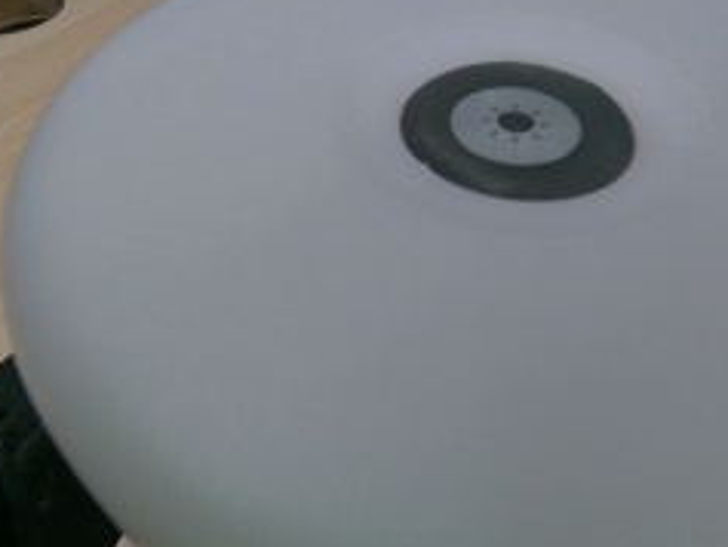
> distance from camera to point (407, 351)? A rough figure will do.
~0.04 m
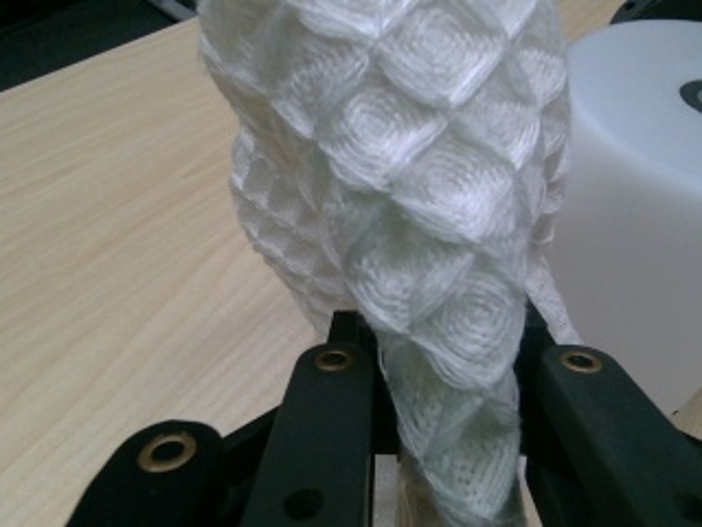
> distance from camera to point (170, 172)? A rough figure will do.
~0.29 m
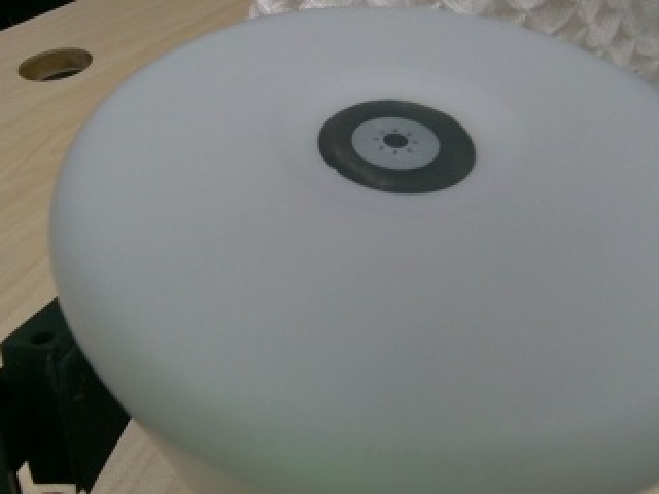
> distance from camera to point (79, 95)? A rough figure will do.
~0.29 m
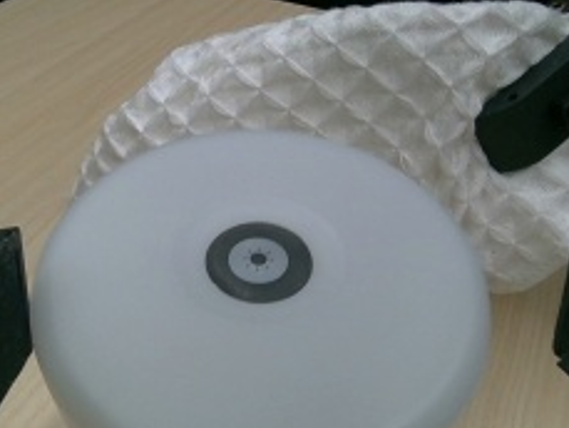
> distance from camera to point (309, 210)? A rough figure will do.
~0.11 m
